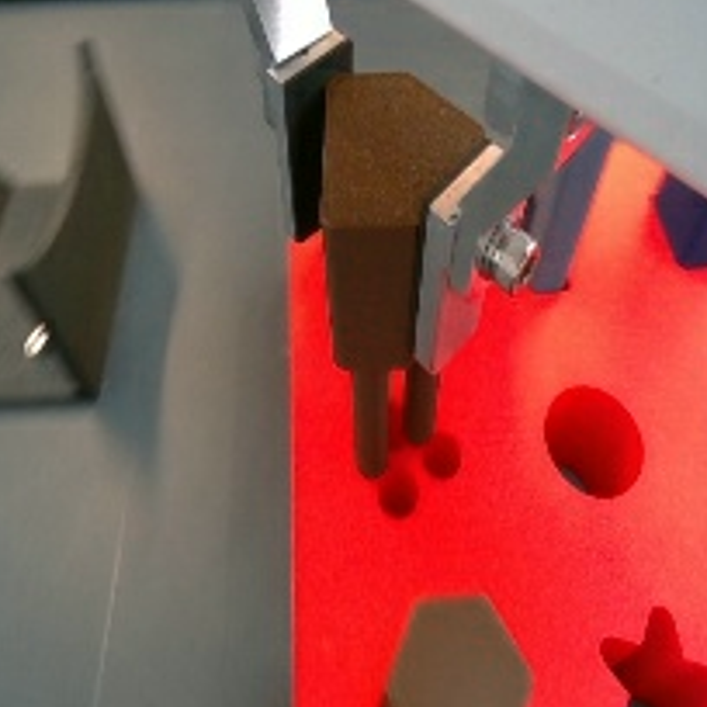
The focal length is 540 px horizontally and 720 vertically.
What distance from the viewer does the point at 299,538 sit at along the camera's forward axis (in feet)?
0.613

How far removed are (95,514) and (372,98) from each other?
19.6cm

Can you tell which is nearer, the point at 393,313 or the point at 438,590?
the point at 393,313

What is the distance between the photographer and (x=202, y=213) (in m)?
0.328

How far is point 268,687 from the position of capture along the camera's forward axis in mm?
212

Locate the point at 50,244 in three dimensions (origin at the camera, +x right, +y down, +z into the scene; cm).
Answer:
(-13.2, -3.6, 23.5)

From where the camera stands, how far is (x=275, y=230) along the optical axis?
320mm

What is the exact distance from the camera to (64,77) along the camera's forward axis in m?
0.392

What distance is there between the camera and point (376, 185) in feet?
0.390

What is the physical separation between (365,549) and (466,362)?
0.071 metres

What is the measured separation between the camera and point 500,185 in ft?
0.352

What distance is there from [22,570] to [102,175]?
0.501 feet

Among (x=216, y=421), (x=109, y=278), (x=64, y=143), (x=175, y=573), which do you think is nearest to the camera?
(x=175, y=573)

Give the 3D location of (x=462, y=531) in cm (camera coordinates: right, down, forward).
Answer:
(3.8, 4.6, 18.6)

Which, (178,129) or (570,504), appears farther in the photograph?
(178,129)

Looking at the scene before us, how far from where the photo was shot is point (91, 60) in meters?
0.280

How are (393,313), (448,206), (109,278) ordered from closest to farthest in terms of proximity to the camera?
1. (448,206)
2. (393,313)
3. (109,278)

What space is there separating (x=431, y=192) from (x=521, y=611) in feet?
0.369

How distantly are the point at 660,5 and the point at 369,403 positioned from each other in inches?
4.55

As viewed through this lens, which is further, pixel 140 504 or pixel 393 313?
pixel 140 504

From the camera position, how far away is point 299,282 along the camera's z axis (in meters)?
0.236

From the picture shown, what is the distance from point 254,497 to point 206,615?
44 mm

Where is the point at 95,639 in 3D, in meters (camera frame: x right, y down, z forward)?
(-0.108, 0.090, 0.221)
